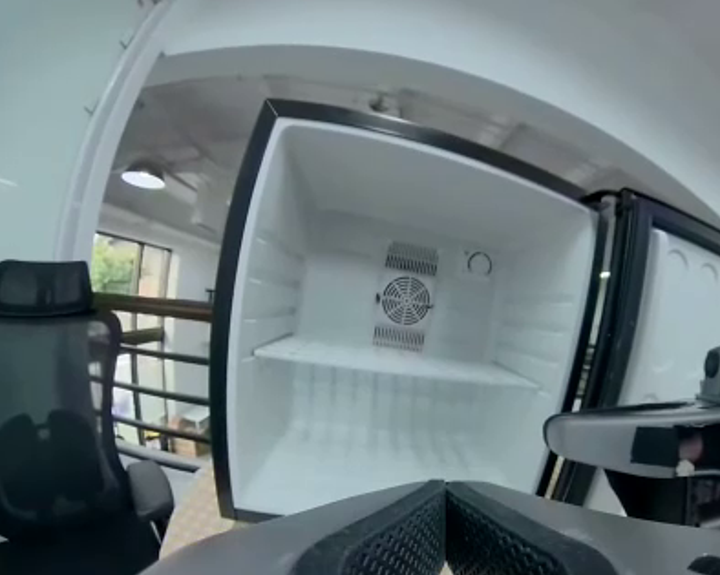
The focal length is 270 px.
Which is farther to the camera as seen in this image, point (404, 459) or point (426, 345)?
point (426, 345)

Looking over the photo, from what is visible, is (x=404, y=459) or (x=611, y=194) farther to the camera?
(x=404, y=459)

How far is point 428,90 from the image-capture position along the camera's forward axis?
4.026 ft

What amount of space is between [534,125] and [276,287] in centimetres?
152.7

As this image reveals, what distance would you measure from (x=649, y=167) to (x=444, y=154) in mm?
1808

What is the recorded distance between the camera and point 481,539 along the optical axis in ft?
0.186

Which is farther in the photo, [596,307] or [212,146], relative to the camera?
[212,146]

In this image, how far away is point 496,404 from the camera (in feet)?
1.285

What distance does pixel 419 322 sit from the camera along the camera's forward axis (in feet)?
1.516

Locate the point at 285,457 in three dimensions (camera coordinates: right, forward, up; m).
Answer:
(-0.119, 0.359, -0.236)

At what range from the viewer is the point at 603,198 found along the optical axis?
252 mm

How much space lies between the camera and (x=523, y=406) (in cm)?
31.5

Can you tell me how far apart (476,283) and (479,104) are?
1220 mm

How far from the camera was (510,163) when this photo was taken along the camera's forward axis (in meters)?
0.267

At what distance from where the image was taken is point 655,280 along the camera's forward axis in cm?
19.5

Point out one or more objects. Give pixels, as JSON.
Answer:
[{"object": "empty fridge", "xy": [397, 376]}]

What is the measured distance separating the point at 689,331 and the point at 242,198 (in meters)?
0.517

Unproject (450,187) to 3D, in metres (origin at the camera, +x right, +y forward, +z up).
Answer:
(0.102, 0.320, 0.124)
